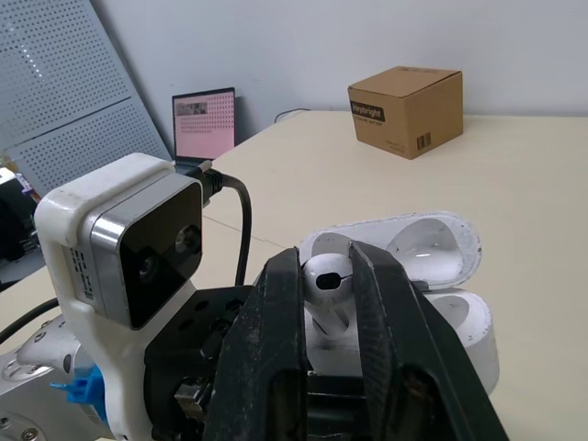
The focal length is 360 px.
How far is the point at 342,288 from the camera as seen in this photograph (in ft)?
0.302

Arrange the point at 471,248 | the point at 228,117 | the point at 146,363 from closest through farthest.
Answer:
1. the point at 471,248
2. the point at 146,363
3. the point at 228,117

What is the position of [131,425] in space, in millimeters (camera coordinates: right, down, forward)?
(-56, 70, 122)

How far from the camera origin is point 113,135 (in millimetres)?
1264

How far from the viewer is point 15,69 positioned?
1.056 meters

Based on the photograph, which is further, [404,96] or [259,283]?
[404,96]

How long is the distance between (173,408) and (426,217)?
4.04 inches

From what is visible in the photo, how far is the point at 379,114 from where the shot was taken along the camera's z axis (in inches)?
21.35

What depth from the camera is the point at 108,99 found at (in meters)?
1.225

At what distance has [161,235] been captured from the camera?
11.1 cm

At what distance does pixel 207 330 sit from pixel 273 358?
69mm

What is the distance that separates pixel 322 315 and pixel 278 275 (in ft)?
0.093

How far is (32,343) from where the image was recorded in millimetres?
172

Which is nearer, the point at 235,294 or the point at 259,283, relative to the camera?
the point at 259,283

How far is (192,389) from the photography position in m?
0.115

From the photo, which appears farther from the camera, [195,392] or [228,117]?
[228,117]

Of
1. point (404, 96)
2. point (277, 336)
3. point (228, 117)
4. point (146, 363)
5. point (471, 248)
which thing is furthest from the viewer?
point (228, 117)

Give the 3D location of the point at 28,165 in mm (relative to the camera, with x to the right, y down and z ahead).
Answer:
(-856, -181, 1137)

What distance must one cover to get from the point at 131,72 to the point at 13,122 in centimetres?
41.1

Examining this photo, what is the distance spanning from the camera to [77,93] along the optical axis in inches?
45.82

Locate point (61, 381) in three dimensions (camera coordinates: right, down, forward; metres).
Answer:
(-0.103, 0.070, 0.156)

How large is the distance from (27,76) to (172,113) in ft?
1.403

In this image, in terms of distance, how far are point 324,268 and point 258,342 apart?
3.6cm
